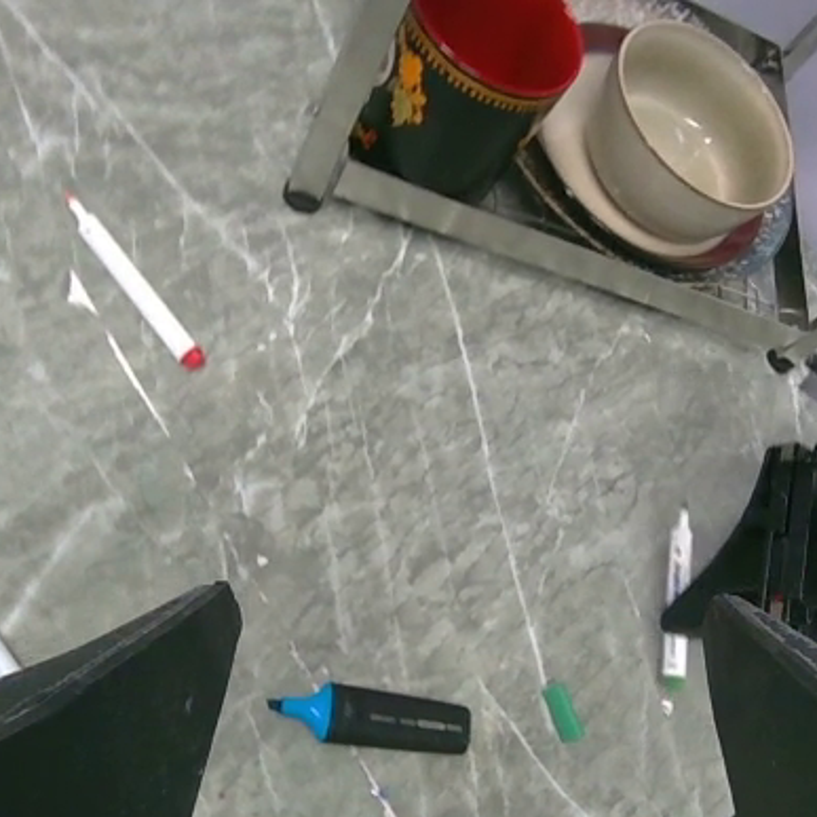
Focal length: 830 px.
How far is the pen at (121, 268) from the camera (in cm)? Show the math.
Physical span ≈ 11.5 cm
Edges: (65, 198), (200, 368)
Span in the image = √((200 - 65)² + (368 - 198)²) = 217 px
Depth = focal length × physical span / span in the image = 830 × 11.5 / 217 = 44.0 cm
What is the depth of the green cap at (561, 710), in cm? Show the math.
Physical span ≈ 3.2 cm
Edges: (550, 682), (573, 739)
Span in the image = √((573 - 550)² + (739 - 682)²) = 61 px
Depth = focal length × physical span / span in the image = 830 × 3.2 / 61 = 43.5 cm
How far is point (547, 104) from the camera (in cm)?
43.9
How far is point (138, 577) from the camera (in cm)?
37.3
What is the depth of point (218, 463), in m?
0.41
